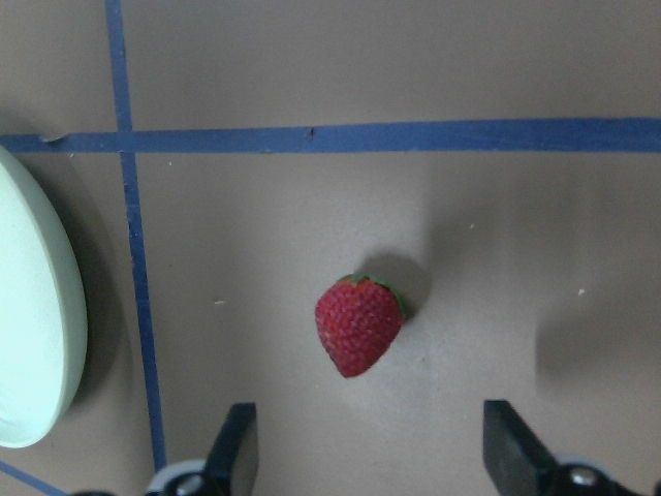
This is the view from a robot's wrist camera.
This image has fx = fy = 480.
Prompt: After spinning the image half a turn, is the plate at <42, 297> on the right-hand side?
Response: Yes.

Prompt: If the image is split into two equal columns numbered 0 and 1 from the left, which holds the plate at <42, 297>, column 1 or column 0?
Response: Column 0.

